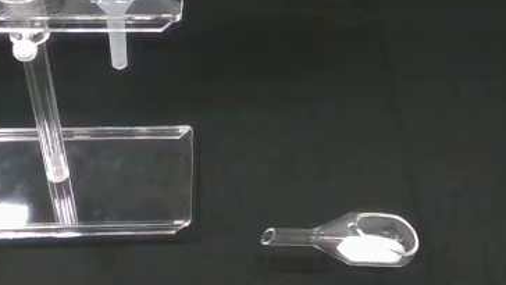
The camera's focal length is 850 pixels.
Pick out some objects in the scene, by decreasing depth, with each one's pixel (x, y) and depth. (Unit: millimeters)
clear glass scoop: [366, 239], 585 mm
clear glass tube: [46, 114], 581 mm

